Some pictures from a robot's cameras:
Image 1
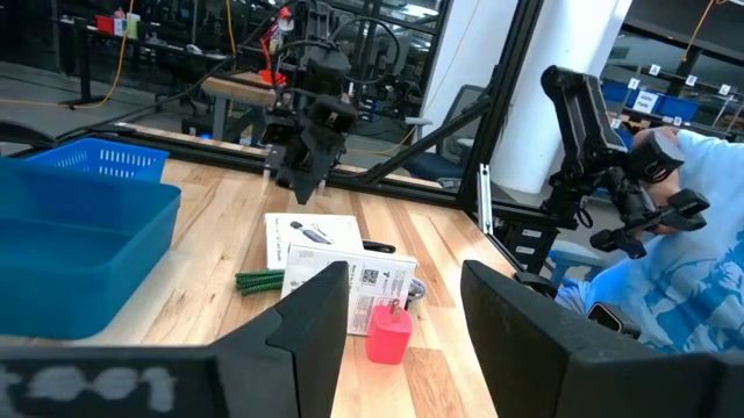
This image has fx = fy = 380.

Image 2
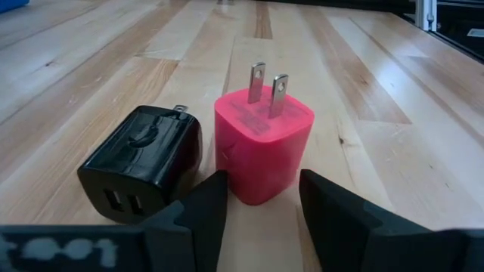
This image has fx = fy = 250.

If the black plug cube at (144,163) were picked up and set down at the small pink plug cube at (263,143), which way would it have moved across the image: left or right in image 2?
right
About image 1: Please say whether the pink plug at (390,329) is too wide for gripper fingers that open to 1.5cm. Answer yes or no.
yes
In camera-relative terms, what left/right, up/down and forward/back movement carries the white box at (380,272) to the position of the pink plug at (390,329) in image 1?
0.9cm right, then 4.7cm down, then 1.1cm back
